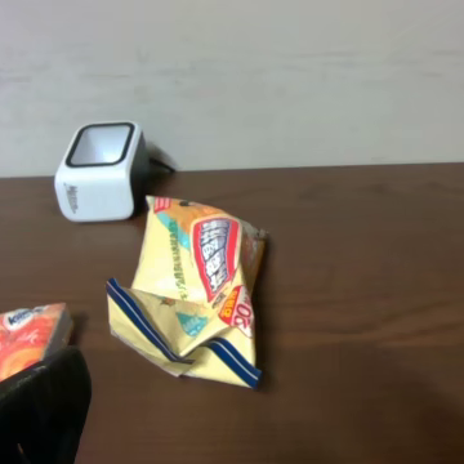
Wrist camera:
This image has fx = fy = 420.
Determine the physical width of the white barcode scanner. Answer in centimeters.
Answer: around 10.2 centimeters
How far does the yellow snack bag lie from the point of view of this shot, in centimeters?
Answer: around 28.5 centimeters
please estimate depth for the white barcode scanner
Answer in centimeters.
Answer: around 47.2 centimeters
